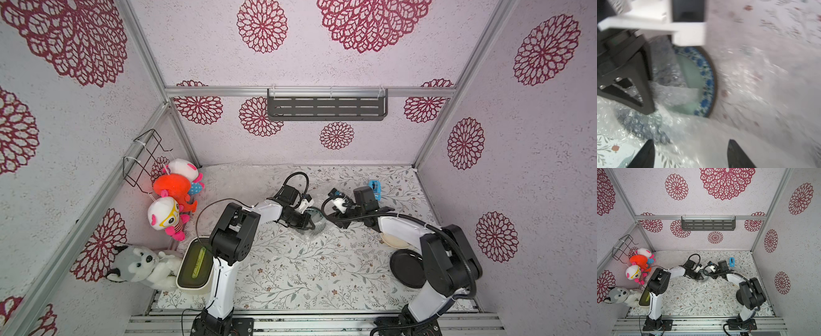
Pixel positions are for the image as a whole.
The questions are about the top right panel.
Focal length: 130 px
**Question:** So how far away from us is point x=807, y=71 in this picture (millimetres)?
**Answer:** 247 mm.

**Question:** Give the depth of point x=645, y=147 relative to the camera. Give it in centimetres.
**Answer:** 8.2 cm.

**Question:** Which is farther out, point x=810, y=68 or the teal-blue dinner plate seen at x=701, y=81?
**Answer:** Point x=810, y=68.

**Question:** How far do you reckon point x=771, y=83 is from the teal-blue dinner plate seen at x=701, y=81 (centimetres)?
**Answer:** 11.2 cm.

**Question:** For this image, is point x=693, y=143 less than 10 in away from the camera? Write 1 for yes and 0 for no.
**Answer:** 1

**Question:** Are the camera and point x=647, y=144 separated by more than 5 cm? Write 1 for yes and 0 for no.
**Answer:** 1

